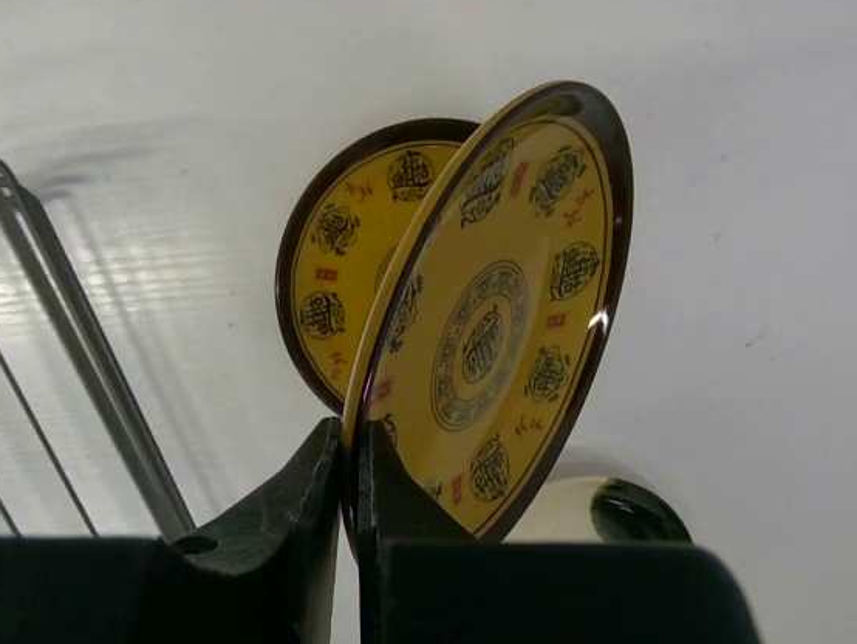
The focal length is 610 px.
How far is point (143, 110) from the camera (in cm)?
26.5
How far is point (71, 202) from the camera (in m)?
0.267
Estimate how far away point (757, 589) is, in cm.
37.3
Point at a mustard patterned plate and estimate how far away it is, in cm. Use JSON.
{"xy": [350, 220], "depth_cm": 28.0}
